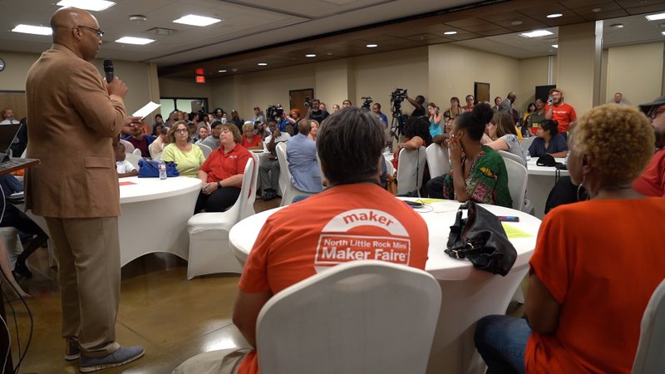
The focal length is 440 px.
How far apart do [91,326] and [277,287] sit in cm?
142

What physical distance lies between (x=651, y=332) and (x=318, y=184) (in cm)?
382

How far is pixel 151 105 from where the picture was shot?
2.65 m

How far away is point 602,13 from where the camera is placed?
703cm

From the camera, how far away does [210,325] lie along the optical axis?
8.39 ft

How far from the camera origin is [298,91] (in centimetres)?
1321

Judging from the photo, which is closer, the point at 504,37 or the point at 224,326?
the point at 224,326

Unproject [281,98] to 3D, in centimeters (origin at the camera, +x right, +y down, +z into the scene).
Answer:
(-160, -276, 1383)

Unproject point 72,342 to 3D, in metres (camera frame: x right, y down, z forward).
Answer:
(-1.26, 0.75, 2.16)

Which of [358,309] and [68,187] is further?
[68,187]

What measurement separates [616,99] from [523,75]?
3.43 m

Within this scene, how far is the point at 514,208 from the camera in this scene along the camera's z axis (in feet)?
8.43

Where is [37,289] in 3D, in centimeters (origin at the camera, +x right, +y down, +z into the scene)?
(-211, 73, 317)

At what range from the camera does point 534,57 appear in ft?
46.3

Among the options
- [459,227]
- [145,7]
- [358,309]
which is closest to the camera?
[358,309]

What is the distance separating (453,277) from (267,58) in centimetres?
1077

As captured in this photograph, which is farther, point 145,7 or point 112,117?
point 145,7

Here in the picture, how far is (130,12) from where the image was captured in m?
7.05

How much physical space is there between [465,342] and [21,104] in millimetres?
12162

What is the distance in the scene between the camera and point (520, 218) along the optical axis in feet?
6.38

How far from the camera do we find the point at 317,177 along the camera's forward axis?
4.55m

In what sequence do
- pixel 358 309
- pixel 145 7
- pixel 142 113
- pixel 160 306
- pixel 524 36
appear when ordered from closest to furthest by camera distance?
1. pixel 358 309
2. pixel 142 113
3. pixel 160 306
4. pixel 145 7
5. pixel 524 36

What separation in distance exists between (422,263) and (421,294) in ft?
0.69
